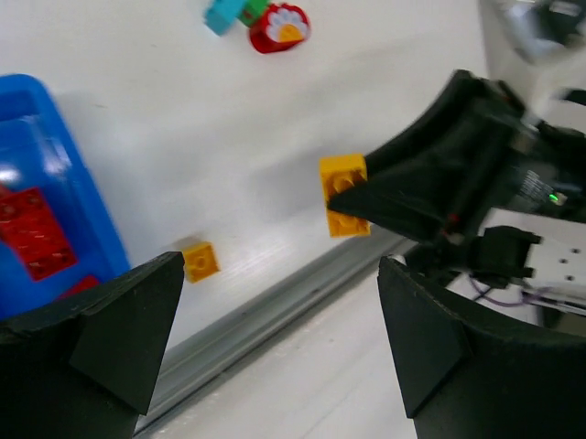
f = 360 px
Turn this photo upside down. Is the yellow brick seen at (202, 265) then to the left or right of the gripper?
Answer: right
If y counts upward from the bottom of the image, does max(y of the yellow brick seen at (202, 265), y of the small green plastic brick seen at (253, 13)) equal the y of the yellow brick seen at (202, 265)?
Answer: no
